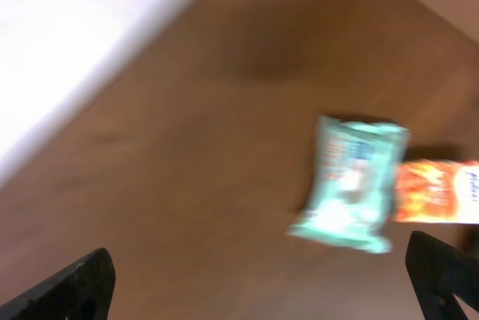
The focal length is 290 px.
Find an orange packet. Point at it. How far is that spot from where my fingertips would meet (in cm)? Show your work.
Where the fingertips would meet: at (249, 264), depth ≈ 9.5 cm
Orange packet: at (438, 192), depth ≈ 27.6 cm
Forward = object depth - fingertip depth = 27.6 - 9.5 = 18.1 cm
Right of the fingertips ≈ 18.2 cm
Down from the fingertips ≈ -0.2 cm
Total distance = √(forward² + right² + down²) = √(18.1² + 18.2² + (-0.2)²) = 25.7 cm
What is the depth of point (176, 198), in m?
0.349
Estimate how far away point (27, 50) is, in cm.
29.2
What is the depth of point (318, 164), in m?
0.317
